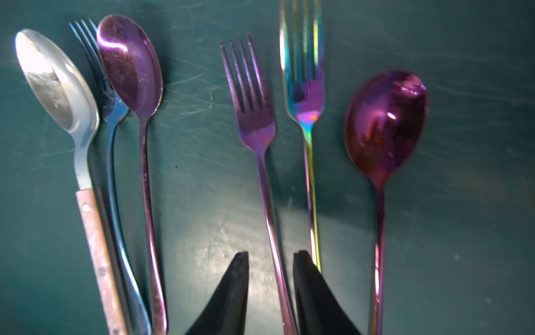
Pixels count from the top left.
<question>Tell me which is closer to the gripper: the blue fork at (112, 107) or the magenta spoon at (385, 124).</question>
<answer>the magenta spoon</answer>
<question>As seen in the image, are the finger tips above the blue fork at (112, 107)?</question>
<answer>no</answer>
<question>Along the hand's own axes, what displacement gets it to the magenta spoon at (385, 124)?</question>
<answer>5.4 cm right, 6.2 cm up, 3.0 cm forward</answer>
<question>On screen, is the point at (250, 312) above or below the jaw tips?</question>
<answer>below</answer>
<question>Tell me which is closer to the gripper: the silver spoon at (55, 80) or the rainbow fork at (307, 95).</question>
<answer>the rainbow fork</answer>
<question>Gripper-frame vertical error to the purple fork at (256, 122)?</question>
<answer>5.6 cm up</answer>
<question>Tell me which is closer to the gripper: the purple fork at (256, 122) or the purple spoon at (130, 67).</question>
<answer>the purple fork</answer>
